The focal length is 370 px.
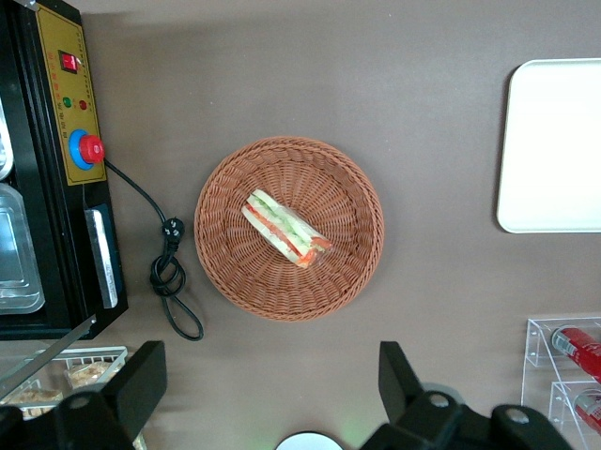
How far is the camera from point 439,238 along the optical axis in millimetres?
612

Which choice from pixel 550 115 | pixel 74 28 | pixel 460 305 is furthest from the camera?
pixel 460 305

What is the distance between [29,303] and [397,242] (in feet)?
1.912

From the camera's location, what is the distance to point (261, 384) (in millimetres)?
687

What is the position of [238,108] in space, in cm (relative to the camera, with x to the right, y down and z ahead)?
(-10.3, -19.3, 57.5)

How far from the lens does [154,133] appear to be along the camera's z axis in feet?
1.928

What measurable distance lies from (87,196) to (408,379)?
564 mm

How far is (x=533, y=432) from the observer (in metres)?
0.090

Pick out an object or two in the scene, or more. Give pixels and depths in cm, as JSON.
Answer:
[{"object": "sandwich", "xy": [285, 229], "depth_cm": 51.6}, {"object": "round reddish-brown basket", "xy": [225, 252], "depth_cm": 61.0}, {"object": "cream tray", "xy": [553, 144], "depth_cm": 56.9}]

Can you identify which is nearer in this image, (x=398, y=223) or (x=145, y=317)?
(x=398, y=223)

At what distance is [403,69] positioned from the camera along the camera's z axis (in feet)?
1.819

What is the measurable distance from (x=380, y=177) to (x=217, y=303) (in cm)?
35.9

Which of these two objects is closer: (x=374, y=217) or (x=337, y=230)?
(x=374, y=217)

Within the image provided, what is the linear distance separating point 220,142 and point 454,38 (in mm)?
391

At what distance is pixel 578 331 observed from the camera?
624 millimetres

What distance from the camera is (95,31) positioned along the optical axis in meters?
0.556

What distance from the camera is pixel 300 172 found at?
57.9 cm

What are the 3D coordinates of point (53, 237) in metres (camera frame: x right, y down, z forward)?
(-0.339, 0.010, 0.490)
